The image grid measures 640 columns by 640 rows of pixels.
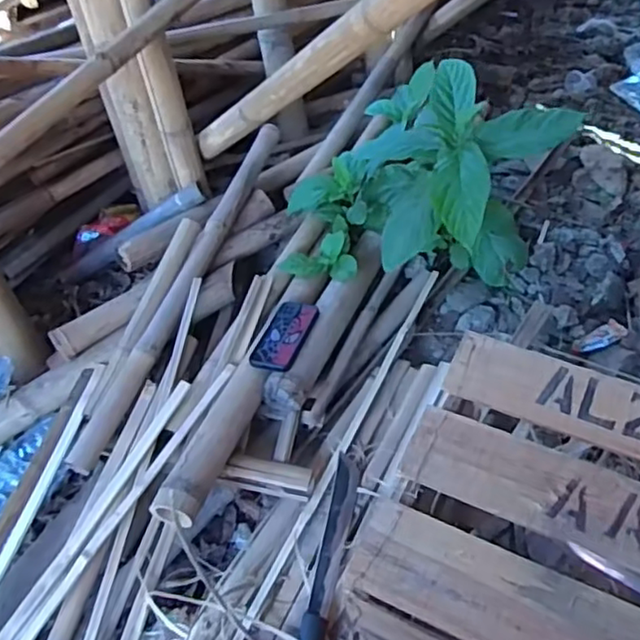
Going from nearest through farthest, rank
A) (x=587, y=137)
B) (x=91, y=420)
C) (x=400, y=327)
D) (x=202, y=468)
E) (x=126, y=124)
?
(x=202, y=468) < (x=91, y=420) < (x=400, y=327) < (x=126, y=124) < (x=587, y=137)

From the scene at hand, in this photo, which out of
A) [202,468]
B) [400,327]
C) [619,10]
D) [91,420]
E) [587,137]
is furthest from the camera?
[619,10]

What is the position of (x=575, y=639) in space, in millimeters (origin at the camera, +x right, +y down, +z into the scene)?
(228, 284, 567)

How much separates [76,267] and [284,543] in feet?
2.932

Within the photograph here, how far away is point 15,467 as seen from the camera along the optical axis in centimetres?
120.4

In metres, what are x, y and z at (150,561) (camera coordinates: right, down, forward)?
(-0.260, 0.370, 1.006)

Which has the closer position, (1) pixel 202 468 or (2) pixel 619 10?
(1) pixel 202 468

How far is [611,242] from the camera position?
145.4cm

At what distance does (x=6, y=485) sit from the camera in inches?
46.86

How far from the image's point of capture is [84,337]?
126.8 cm

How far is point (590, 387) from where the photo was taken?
72.4 centimetres

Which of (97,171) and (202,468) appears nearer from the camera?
(202,468)

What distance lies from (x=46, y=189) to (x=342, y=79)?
1.035 meters

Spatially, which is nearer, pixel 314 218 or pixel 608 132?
pixel 314 218

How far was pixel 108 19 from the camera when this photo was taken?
1.301 metres

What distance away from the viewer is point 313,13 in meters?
1.636

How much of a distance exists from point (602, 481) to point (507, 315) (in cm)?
75.0

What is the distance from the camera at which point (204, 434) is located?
106.5 cm

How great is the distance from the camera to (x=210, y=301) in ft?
4.341

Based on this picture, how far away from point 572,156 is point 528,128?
541 mm

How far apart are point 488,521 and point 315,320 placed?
0.471m

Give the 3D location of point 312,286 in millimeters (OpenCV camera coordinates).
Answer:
(-14, -69, 1306)

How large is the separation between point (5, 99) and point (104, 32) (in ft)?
0.948
